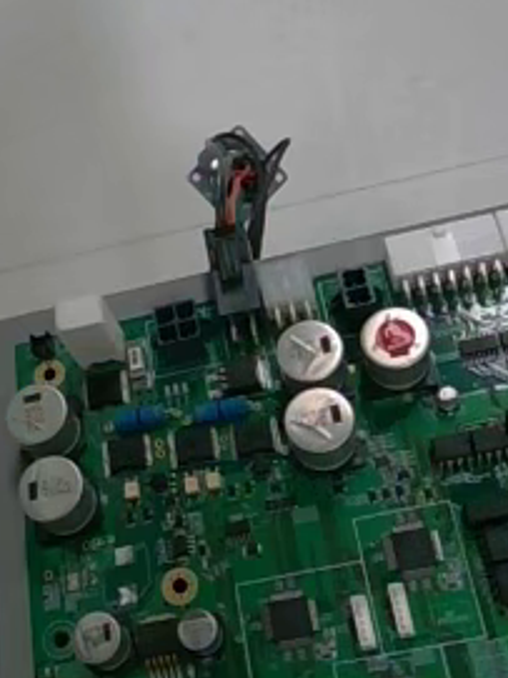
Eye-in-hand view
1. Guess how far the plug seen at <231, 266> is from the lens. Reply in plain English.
From the lens, the plug seen at <231, 266> is about 28 cm away.
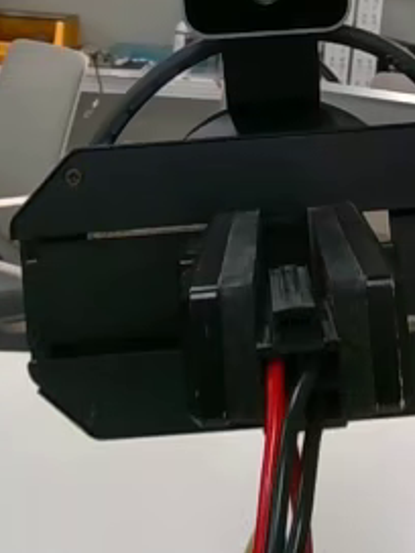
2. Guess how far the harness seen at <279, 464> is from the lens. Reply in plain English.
From the lens, the harness seen at <279, 464> is about 10 cm away.
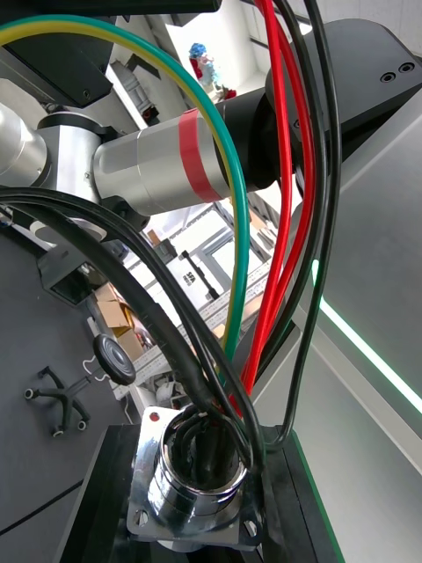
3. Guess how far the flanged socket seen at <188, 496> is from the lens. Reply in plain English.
From the lens, the flanged socket seen at <188, 496> is about 8 cm away.
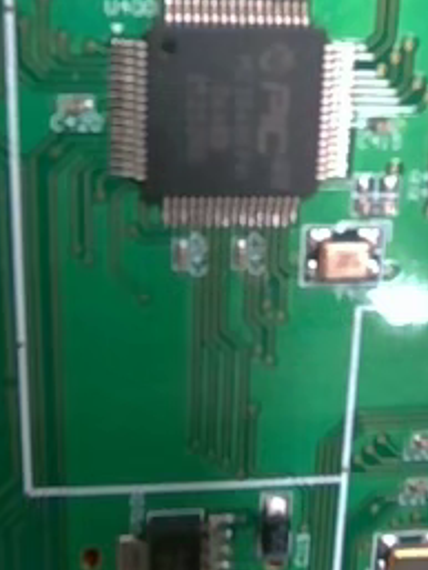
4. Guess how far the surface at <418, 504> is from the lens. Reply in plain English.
From the lens, the surface at <418, 504> is about 6 cm away.
